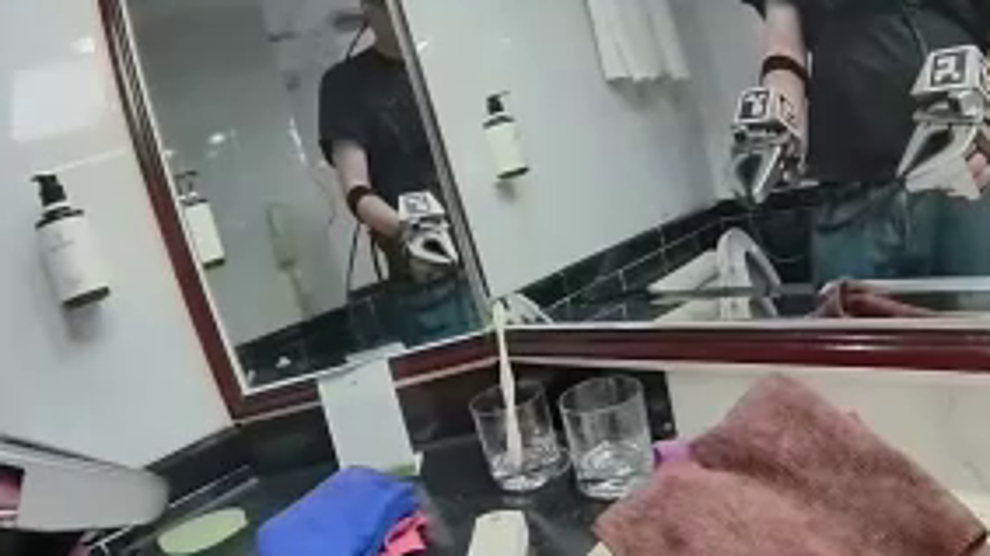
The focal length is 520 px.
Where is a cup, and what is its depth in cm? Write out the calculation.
Position in the image: (603, 414)
Edge pixels: (567, 445), (650, 430)
Size in pixels = sqrt((650 - 567)^2 + (445 - 430)^2) = 84 px
True size: about 7.4 cm
Depth = focal length * true size / size in pixels = 520 * 7.4 / 84 = 45.8 cm
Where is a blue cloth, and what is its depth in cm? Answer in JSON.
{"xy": [337, 526], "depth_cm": 49.8}
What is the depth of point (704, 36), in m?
1.53
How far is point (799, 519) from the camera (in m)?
0.24
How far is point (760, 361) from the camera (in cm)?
39.6
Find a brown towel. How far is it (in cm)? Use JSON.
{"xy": [781, 550], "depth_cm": 23.1}
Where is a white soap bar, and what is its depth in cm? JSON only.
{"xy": [501, 533], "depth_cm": 41.8}
